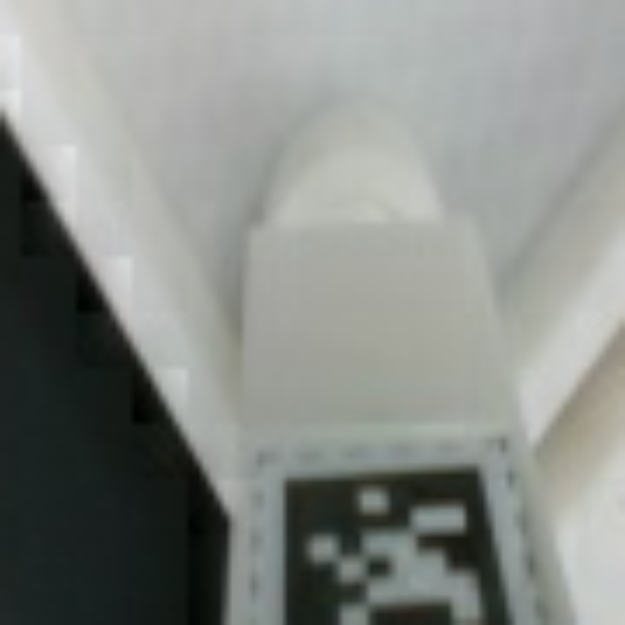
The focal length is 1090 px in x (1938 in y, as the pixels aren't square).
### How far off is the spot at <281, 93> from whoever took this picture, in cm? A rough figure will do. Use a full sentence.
In camera coordinates, the spot at <281, 93> has a depth of 19 cm.

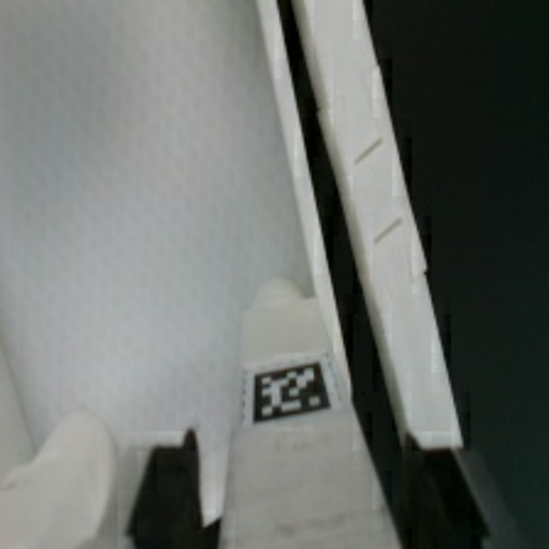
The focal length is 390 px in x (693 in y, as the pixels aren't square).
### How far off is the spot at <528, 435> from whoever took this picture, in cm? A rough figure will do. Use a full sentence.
In camera coordinates, the spot at <528, 435> has a depth of 20 cm.

